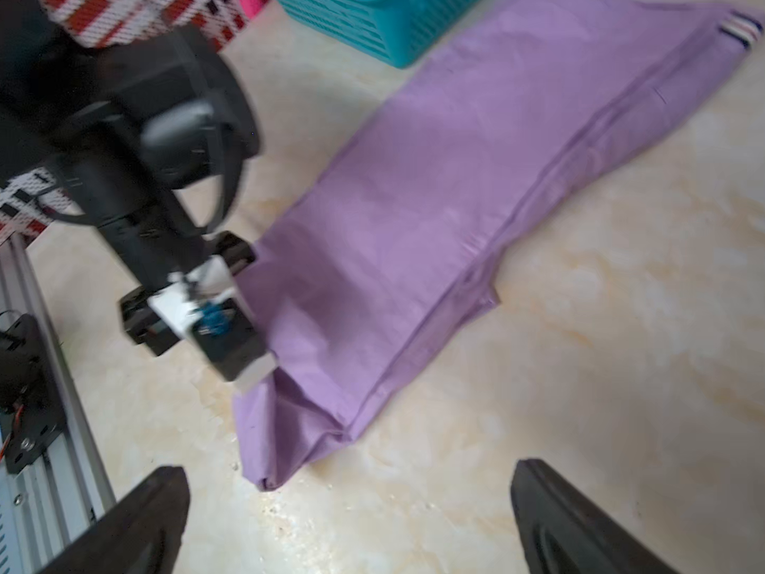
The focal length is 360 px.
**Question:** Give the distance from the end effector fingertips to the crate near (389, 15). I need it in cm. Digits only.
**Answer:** 43.8

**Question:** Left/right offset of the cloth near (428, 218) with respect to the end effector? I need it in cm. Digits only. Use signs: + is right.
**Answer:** +7.7

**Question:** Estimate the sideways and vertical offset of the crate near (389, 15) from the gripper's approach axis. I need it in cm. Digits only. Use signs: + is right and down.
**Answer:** [+4.7, -16.5]

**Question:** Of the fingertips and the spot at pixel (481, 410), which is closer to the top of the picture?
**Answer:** the spot at pixel (481, 410)

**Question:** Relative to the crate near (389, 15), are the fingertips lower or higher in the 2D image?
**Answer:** lower

